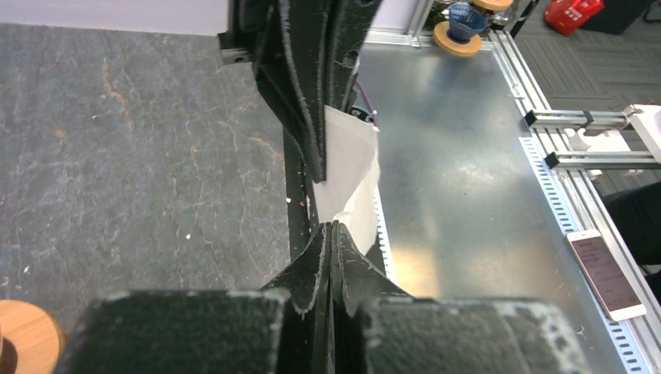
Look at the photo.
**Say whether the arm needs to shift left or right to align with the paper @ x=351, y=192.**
Right, no doubt.

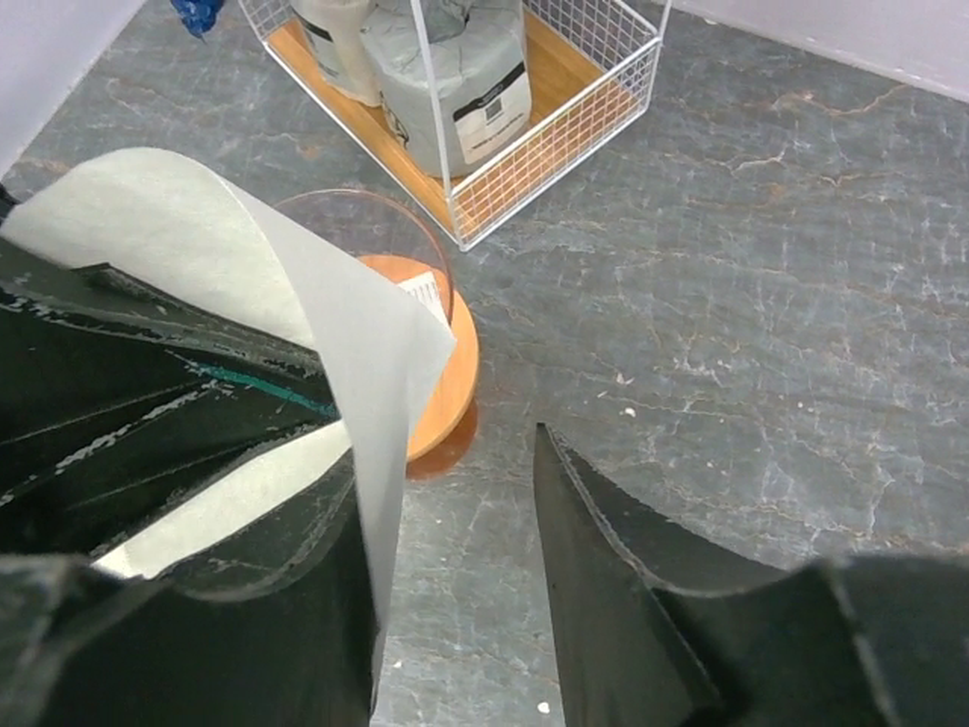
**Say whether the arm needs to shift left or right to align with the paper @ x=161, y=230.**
Left, no doubt.

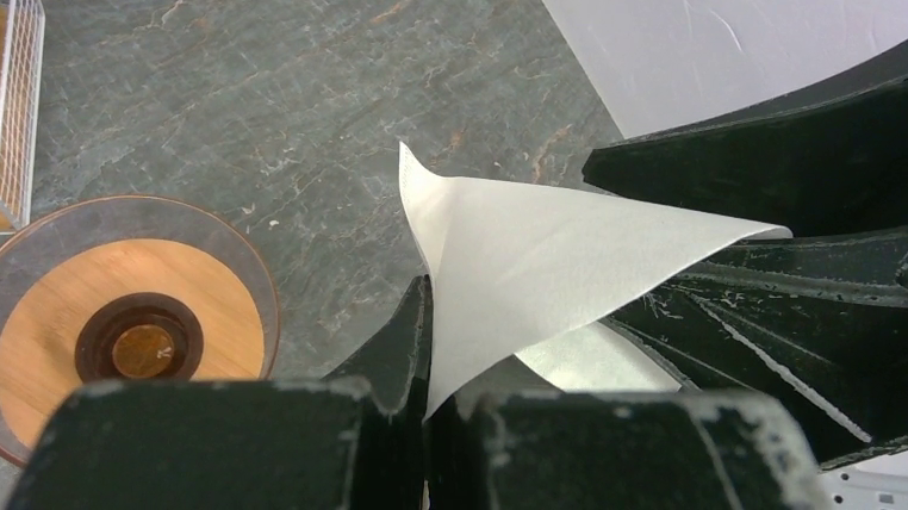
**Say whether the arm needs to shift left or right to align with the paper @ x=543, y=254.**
Right, no doubt.

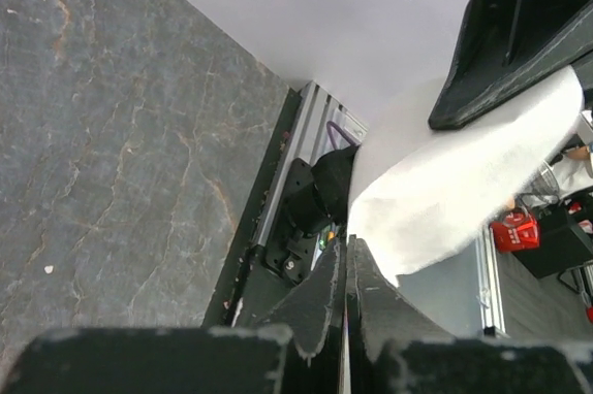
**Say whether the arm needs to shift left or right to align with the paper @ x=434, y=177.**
Right, no doubt.

